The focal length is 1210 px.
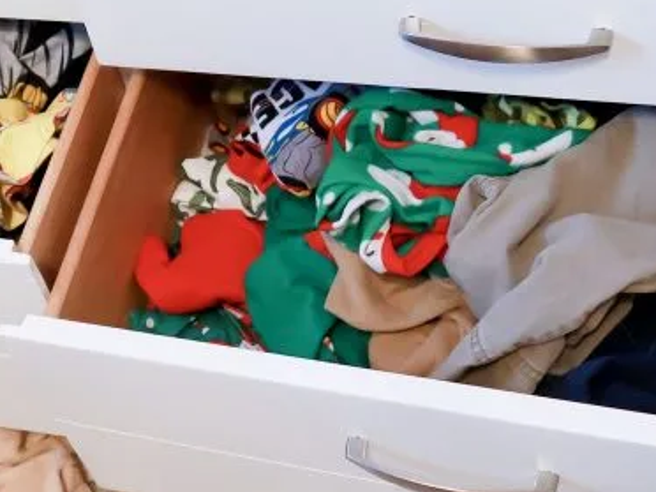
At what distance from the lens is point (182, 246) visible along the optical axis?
101cm

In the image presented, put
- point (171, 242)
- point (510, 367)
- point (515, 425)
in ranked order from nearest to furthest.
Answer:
point (515, 425)
point (510, 367)
point (171, 242)

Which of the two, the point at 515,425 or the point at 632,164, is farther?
the point at 632,164

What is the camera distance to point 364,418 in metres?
0.76

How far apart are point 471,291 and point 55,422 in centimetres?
32

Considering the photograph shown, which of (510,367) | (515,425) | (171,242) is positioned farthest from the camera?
(171,242)

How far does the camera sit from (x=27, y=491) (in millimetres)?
1075

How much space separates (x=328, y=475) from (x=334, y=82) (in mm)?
282

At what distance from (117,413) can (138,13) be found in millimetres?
281

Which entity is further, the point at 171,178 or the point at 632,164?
the point at 171,178

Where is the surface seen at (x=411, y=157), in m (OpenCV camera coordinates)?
(0.06, -0.07, 0.91)

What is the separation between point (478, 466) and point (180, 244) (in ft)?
1.19

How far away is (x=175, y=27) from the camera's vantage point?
0.82 meters

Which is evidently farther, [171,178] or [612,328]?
[171,178]

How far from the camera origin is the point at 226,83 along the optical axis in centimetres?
107

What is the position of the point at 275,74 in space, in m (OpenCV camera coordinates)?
(-0.04, -0.12, 0.85)

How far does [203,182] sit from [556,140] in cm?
30

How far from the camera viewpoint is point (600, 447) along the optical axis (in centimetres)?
72

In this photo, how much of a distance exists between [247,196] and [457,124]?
0.65 feet

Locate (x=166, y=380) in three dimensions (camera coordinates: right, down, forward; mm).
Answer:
(-106, 87, 784)

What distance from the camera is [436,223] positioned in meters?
0.91

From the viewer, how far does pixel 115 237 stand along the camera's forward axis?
93 centimetres

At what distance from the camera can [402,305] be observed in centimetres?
91
